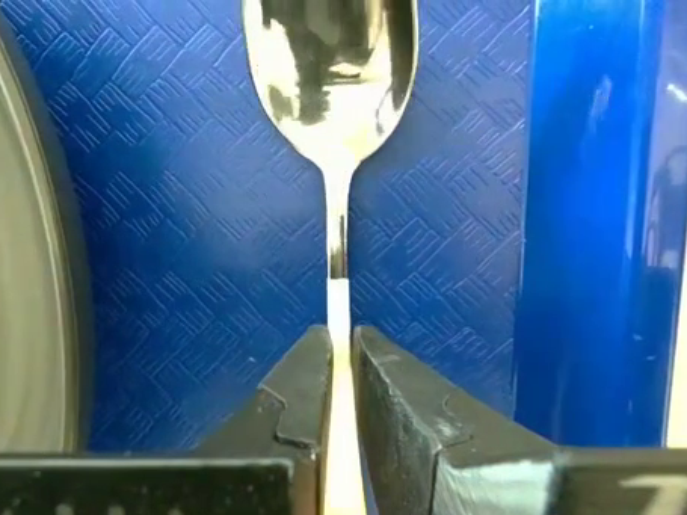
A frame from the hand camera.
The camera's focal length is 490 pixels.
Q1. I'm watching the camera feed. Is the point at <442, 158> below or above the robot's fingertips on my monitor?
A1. above

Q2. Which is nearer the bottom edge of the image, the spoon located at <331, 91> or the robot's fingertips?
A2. the robot's fingertips

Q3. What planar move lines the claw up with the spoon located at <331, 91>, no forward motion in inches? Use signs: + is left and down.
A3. [0.2, -2.2]

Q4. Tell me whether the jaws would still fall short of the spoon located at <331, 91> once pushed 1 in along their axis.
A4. no

